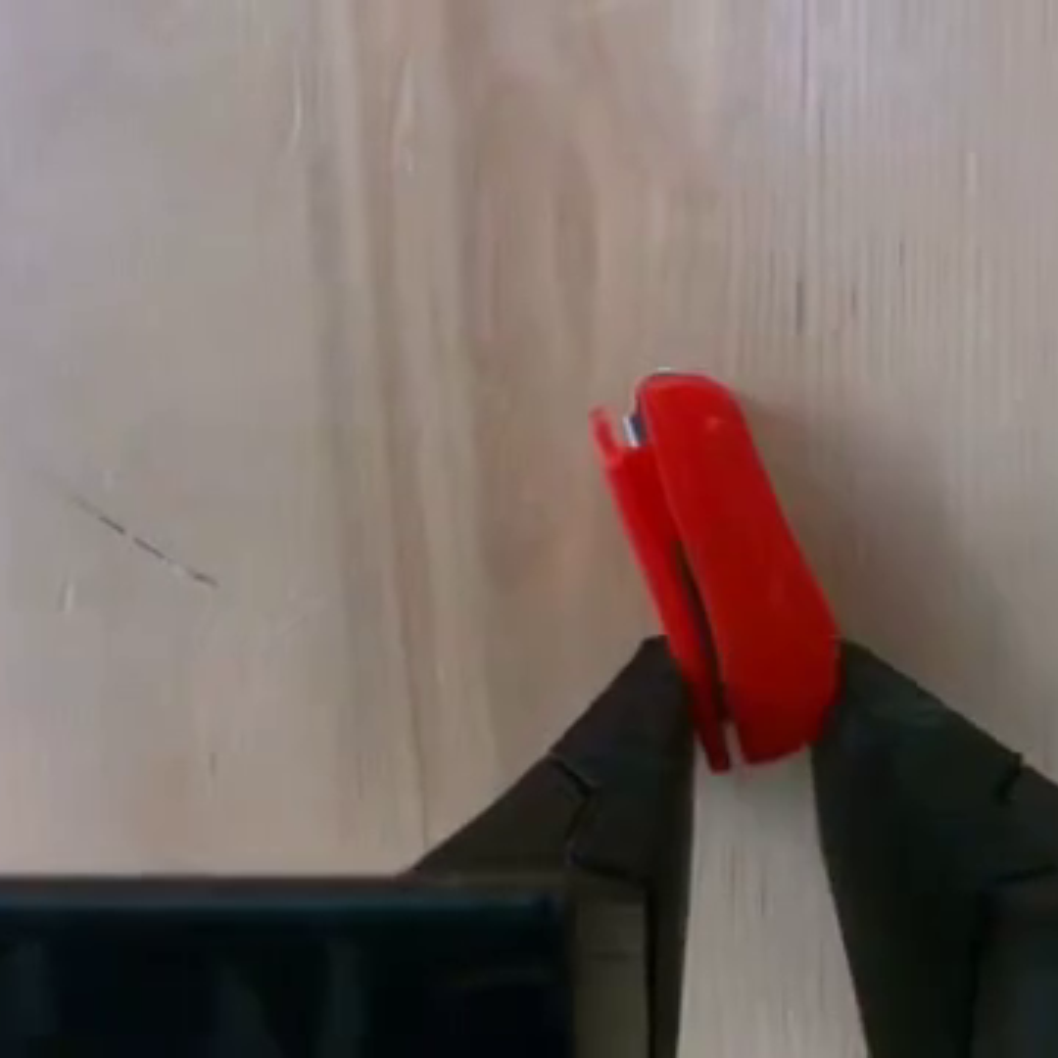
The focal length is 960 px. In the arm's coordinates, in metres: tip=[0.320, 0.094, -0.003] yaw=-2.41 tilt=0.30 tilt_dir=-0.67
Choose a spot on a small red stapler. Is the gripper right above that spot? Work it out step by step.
Small red stapler: at (721, 559)
Going straight down, the gripper lands at: (752, 703)
Error right in the image ≈ -0.004 m
Error up in the image ≈ 0.018 m
Image right, in the arm's axes = (cos(yaw), sin(yaw)) = (cos(-2.41), sin(-2.41)) = (-0.744, -0.668)
Image up, in the arm's axes = (-sin(yaw), cos(yaw)) = (0.668, -0.744)
Move = error right * image right + error up * image up = -0.004 * (-0.744, -0.668) + 0.018 * (0.668, -0.744) = (0.015, -0.011) m
Target = tip + move = (0.320, 0.094) + (0.015, -0.011) = (0.335, 0.083) m
Length of the move = sqrt(0.015^2 + (-0.011)^2) = 0.019 m
Lined up (within 0.02 m)? 0.019 < 0.02, so yes
